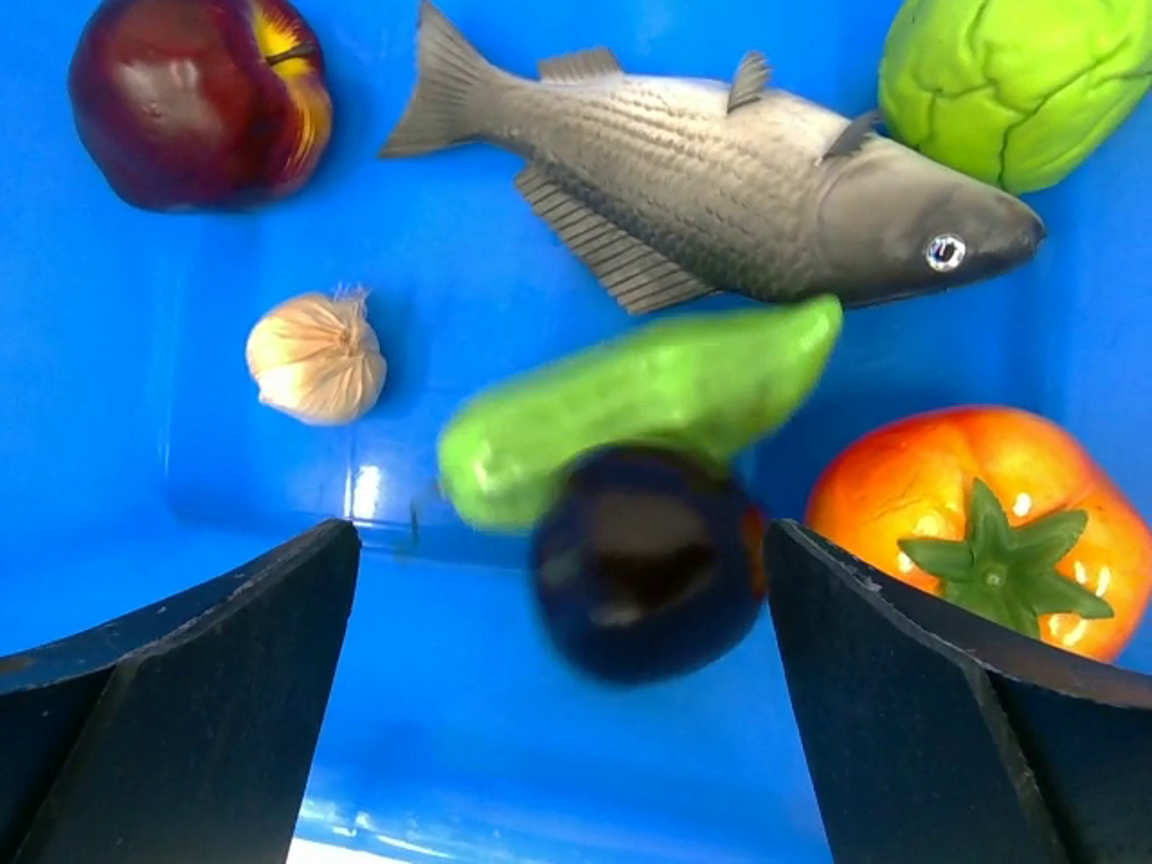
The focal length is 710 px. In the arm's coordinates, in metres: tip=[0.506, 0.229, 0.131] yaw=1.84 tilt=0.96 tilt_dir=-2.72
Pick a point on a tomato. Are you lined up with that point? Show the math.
Tomato: at (978, 503)
Spot straight below the gripper: (572, 529)
Offset right in the picture ~ 0.094 m
Offset up in the picture ~ 0.006 m
Picture right, in the arm's axes = (cos(yaw), sin(yaw)) = (cos(1.84), sin(1.84)) = (-0.266, 0.964)
Picture up, in the arm's axes = (-sin(yaw), cos(yaw)) = (-0.964, -0.266)
Move = offset right * picture right + offset up * picture up = 0.094 * (-0.266, 0.964) + 0.006 * (-0.964, -0.266) = (-0.031, 0.089) m
New position = tip + move = (0.506, 0.229) + (-0.031, 0.089) = (0.475, 0.318) m
Distance to move = sqrt((-0.031)**2 + 0.089**2) = 0.094 m
Lined up (within 0.02 m)? 0.094 >= 0.02, so no
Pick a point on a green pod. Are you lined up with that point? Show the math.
Green pod: at (702, 386)
Spot straight below the gripper: (572, 529)
Offset right in the picture ~ 0.030 m
Offset up in the picture ~ 0.036 m
Picture right, in the arm's axes = (cos(yaw), sin(yaw)) = (cos(1.84), sin(1.84)) = (-0.266, 0.964)
Picture up, in the arm's axes = (-sin(yaw), cos(yaw)) = (-0.964, -0.266)
Move = offset right * picture right + offset up * picture up = 0.030 * (-0.266, 0.964) + 0.036 * (-0.964, -0.266) = (-0.043, 0.019) m
New position = tip + move = (0.506, 0.229) + (-0.043, 0.019) = (0.463, 0.248) m
Distance to move = sqrt((-0.043)**2 + 0.019**2) = 0.047 m
Lined up (within 0.02 m)? 0.047 >= 0.02, so no
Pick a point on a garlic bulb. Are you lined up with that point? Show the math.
Garlic bulb: at (317, 368)
Spot straight below the gripper: (572, 529)
Offset right in the picture ~ -0.096 m
Offset up in the picture ~ 0.049 m
Picture right, in the arm's axes = (cos(yaw), sin(yaw)) = (cos(1.84), sin(1.84)) = (-0.266, 0.964)
Picture up, in the arm's axes = (-sin(yaw), cos(yaw)) = (-0.964, -0.266)
Move = offset right * picture right + offset up * picture up = -0.096 * (-0.266, 0.964) + 0.049 * (-0.964, -0.266) = (-0.022, -0.106) m
New position = tip + move = (0.506, 0.229) + (-0.022, -0.106) = (0.484, 0.123) m
Distance to move = sqrt((-0.022)**2 + (-0.106)**2) = 0.108 m
Lined up (within 0.02 m)? 0.108 >= 0.02, so no
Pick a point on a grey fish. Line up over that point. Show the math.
Grey fish: at (690, 188)
Spot straight below the gripper: (572, 529)
Offset right in the picture ~ 0.026 m
Offset up in the picture ~ 0.101 m
Picture right, in the arm's axes = (cos(yaw), sin(yaw)) = (cos(1.84), sin(1.84)) = (-0.266, 0.964)
Picture up, in the arm's axes = (-sin(yaw), cos(yaw)) = (-0.964, -0.266)
Move = offset right * picture right + offset up * picture up = 0.026 * (-0.266, 0.964) + 0.101 * (-0.964, -0.266) = (-0.104, -0.002) m
New position = tip + move = (0.506, 0.229) + (-0.104, -0.002) = (0.402, 0.227) m
Distance to move = sqrt((-0.104)**2 + (-0.002)**2) = 0.104 m
Lined up to begin with (within 0.02 m)? 0.104 >= 0.02, so no
